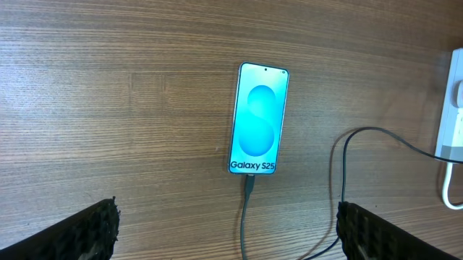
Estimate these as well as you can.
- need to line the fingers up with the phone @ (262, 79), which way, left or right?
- right
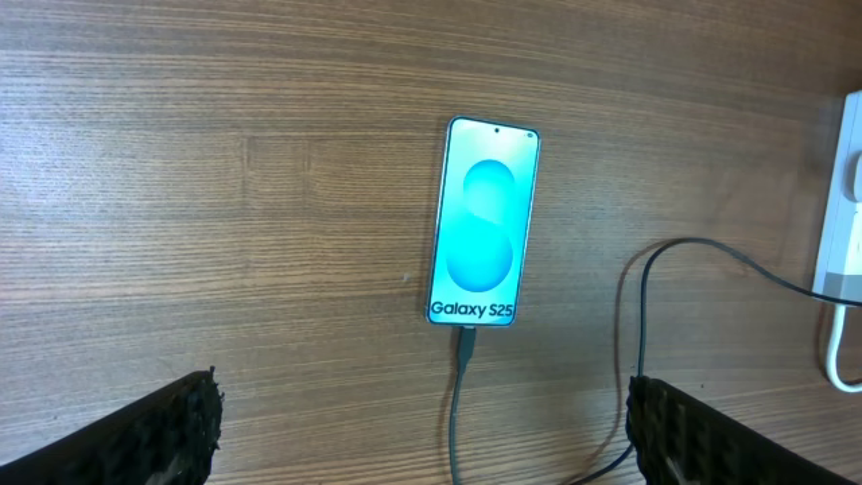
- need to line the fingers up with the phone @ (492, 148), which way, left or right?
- right
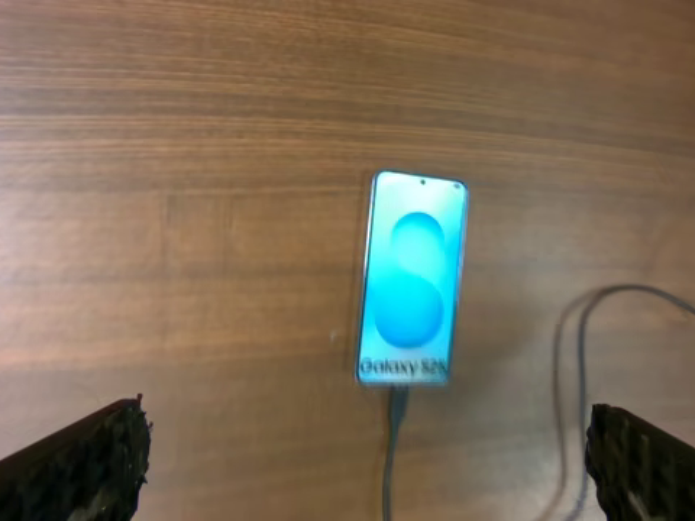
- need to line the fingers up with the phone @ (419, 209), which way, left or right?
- right
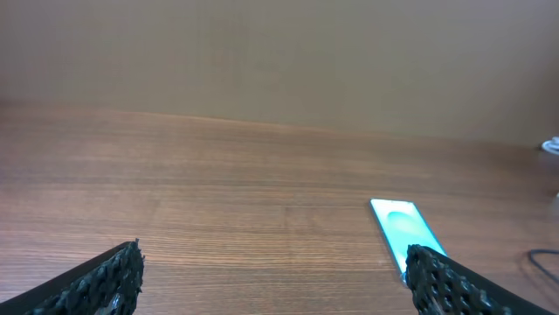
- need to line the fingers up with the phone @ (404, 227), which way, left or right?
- right
